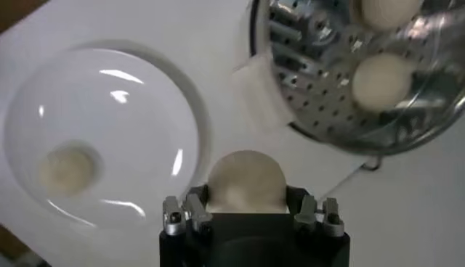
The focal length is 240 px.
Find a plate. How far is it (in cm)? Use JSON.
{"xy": [99, 101], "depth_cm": 42.2}
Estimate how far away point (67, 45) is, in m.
0.401
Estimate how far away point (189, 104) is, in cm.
45.3
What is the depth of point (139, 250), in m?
0.486
